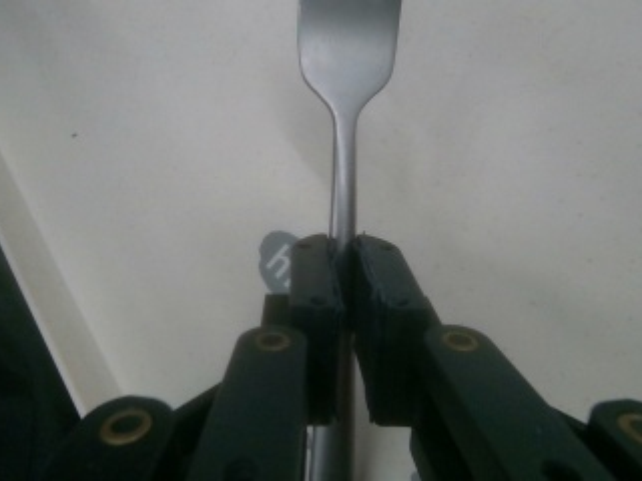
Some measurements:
Query: please estimate depth for the metal fork seen at x=344, y=121
Options: 18.5 cm | 35.3 cm | 9.7 cm
Result: 9.7 cm
Query: Does the gap between the lens and the spot at x=434, y=195 exceed 30 cm?
Options: Yes | No
Result: No
Query: Looking at this photo, is the spot at x=504, y=185 farther from the camera than the spot at x=111, y=321?
Options: No | Yes
Result: No
Query: i need the depth for the spot at x=478, y=215
Options: 12.7 cm | 6.1 cm
Result: 12.7 cm
Query: The spot at x=614, y=83 is it farther from camera than the spot at x=227, y=207?
Options: No | Yes
Result: No
